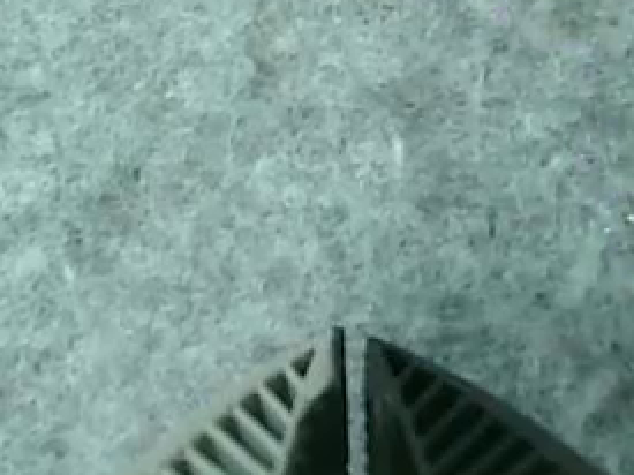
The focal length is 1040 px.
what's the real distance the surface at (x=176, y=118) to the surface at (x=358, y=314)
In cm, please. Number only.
4.4
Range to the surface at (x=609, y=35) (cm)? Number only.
15.8
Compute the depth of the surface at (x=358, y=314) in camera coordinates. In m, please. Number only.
0.157
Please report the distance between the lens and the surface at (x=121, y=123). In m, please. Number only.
0.171
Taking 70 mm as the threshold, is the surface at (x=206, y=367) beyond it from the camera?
Yes.
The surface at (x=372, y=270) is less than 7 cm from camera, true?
No.
